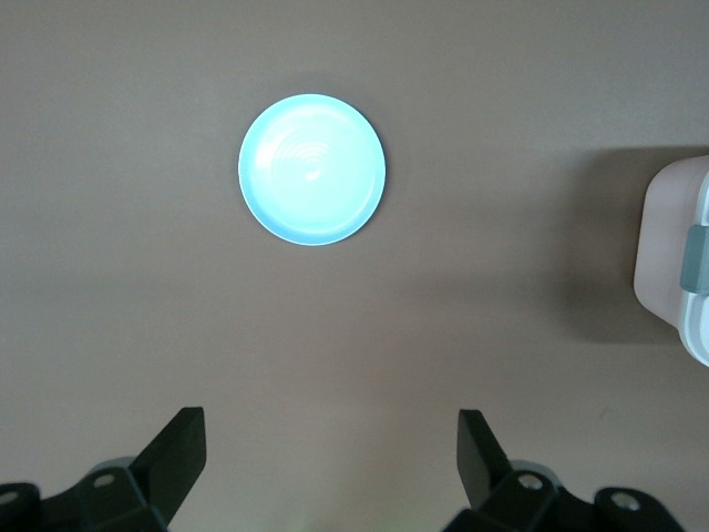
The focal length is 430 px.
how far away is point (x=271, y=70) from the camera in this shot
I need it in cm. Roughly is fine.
53
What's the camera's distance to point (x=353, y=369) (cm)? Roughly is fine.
61
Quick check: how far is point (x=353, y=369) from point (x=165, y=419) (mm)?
300
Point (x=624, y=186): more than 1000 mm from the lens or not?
nope
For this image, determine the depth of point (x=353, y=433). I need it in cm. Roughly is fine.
63
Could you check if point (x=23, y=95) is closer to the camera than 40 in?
yep
